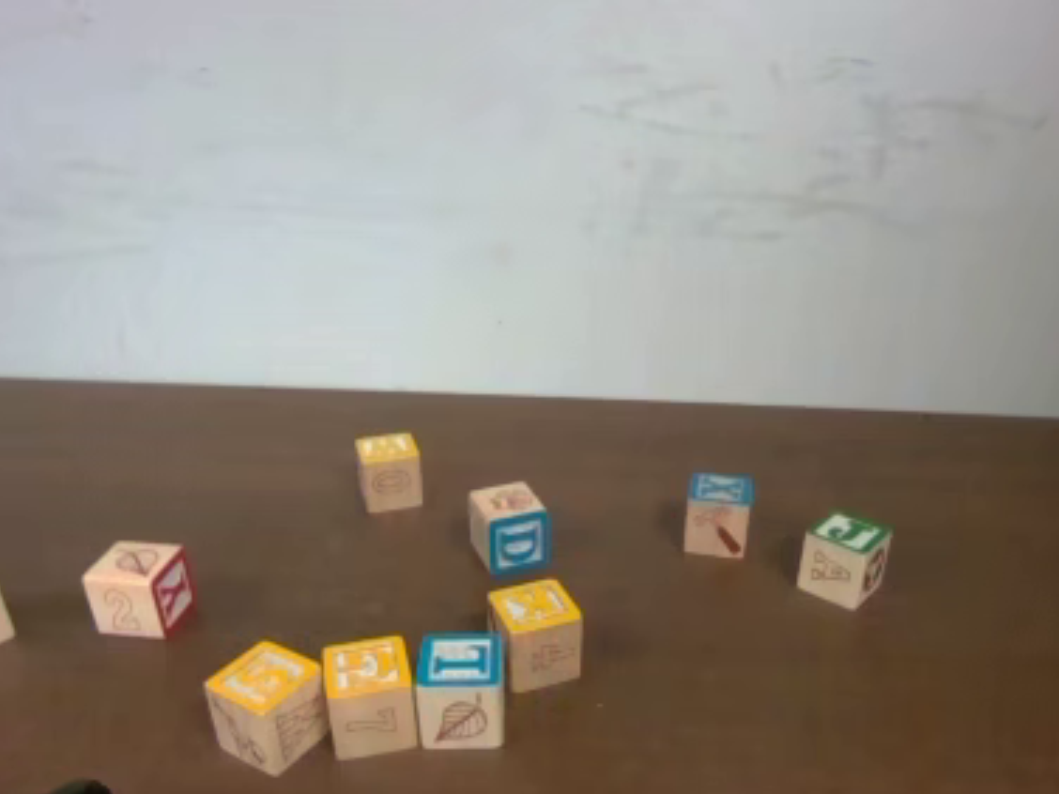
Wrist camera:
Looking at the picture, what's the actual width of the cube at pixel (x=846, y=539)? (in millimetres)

approx. 38 millimetres

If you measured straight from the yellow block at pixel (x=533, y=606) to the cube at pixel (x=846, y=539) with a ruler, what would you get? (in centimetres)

approx. 15.4 centimetres

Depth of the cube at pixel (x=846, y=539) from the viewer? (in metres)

approx. 0.422 metres

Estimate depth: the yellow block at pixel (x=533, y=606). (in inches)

approx. 14.5 inches

